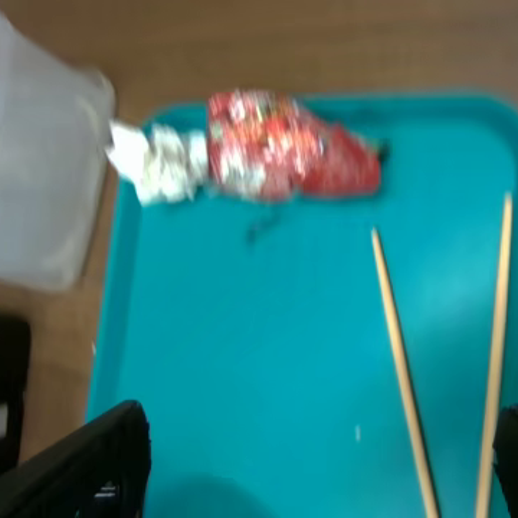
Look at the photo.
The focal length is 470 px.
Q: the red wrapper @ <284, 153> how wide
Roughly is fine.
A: About 60 millimetres, judging by the image.
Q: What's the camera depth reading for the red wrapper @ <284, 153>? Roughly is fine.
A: Approximately 302 millimetres.
